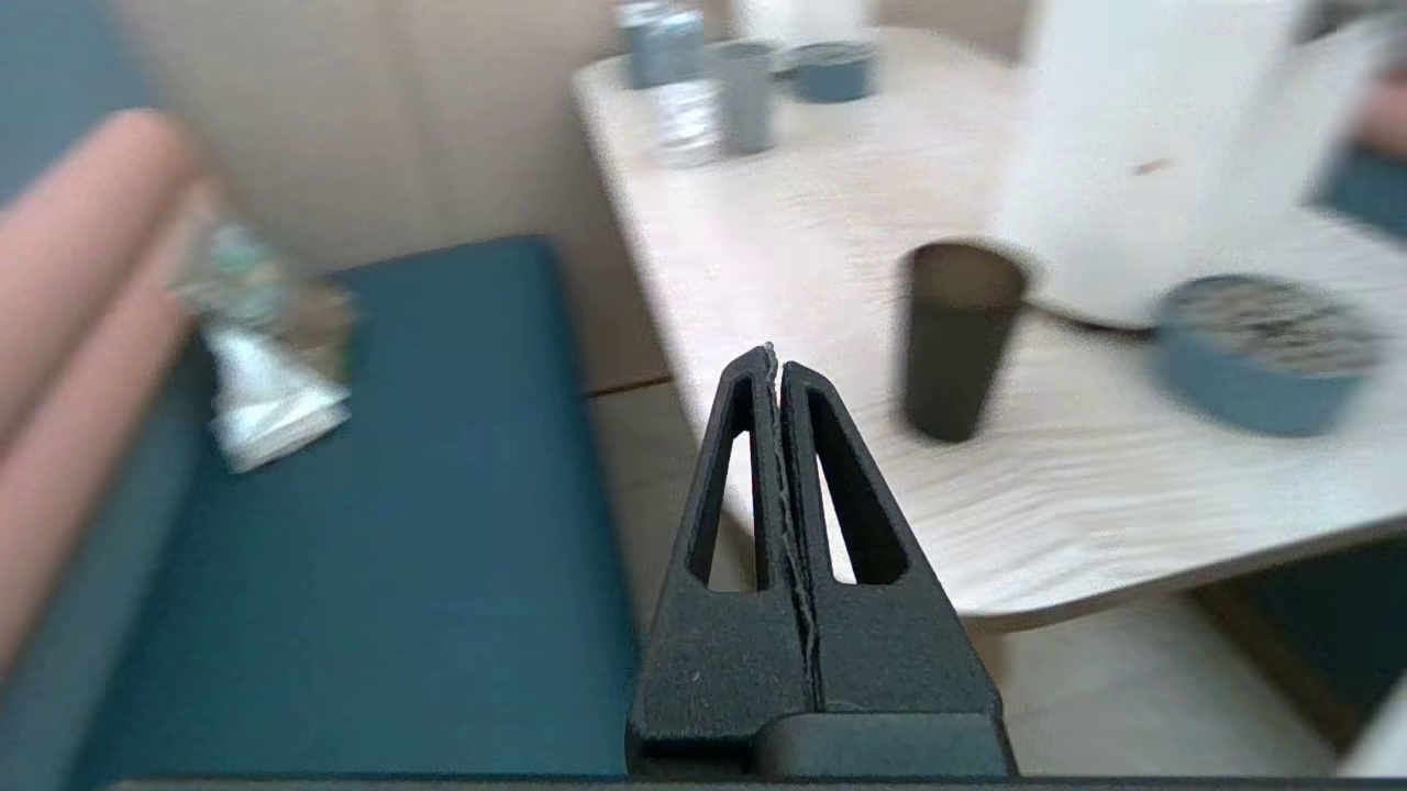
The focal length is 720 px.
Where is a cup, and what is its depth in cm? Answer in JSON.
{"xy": [956, 335], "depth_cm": 41.4}
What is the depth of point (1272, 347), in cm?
46.5
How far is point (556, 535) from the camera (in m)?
0.868
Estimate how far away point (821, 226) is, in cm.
74.5
